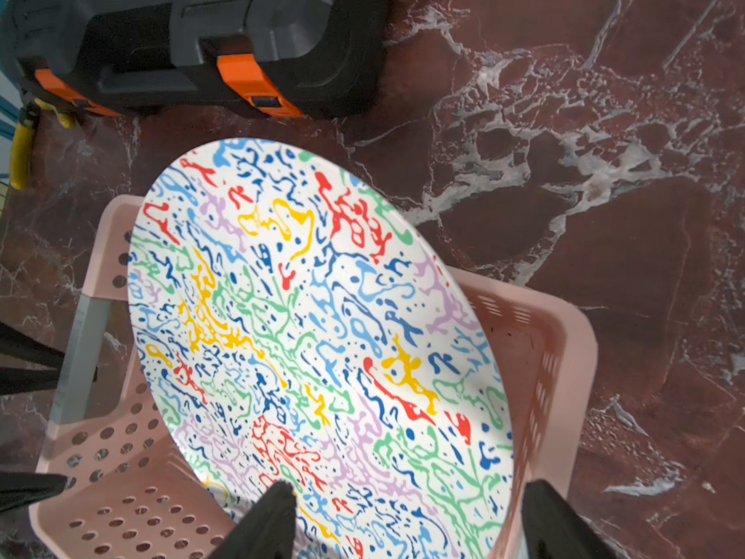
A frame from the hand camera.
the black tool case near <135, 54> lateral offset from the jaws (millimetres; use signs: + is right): -243
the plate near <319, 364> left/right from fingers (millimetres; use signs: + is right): -47
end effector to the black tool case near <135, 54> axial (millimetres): 297
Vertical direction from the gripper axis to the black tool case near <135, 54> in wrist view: up
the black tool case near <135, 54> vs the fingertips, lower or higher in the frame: higher
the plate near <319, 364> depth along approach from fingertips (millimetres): 82
